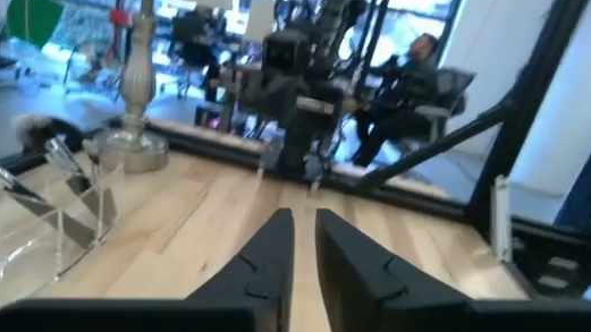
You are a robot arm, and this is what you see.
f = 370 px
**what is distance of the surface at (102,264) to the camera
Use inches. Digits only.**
14.9

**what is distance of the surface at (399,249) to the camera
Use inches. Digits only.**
22.4

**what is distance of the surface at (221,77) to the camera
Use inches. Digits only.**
18.8

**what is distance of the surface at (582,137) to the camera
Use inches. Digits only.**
133.8

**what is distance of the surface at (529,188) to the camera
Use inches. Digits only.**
144.8

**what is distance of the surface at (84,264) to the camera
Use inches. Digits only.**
14.6

